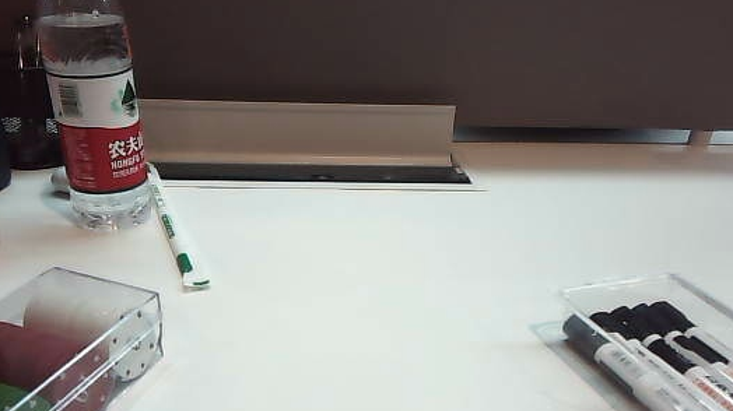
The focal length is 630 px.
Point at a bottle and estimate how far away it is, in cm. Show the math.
Location: (83, 35)
Edges: (49, 89), (132, 75)
Apparent size = √((132 − 49)² + (89 − 75)²) = 84 px
Actual size ≈ 6.1 cm
Distance = focal length × actual size / apparent size = 630 × 6.1 / 84 = 45.8 cm
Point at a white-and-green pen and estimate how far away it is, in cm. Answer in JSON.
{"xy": [195, 277], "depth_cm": 45.4}
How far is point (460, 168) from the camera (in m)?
0.682
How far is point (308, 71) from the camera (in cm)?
70.3
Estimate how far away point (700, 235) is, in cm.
54.8
